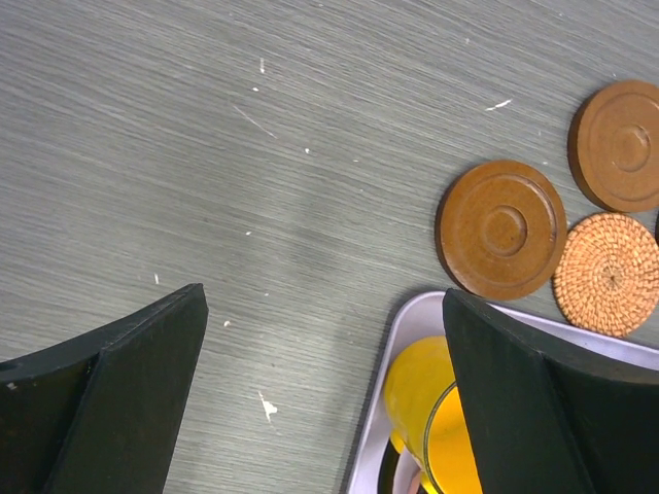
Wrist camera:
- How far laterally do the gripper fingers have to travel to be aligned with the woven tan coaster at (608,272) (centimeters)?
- It comes to 23.5 cm right.
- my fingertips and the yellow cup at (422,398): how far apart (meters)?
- 0.125 m in a straight line.
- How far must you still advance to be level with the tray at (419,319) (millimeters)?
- Estimated 71 mm.
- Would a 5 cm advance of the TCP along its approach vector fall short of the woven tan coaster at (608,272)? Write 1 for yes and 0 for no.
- 1
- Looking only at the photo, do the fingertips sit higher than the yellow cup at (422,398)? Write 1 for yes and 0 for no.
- 1.
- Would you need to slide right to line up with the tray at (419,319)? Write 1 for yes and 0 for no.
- 1
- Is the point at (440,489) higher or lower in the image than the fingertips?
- In the image, the point at (440,489) appears lower than the fingertips.
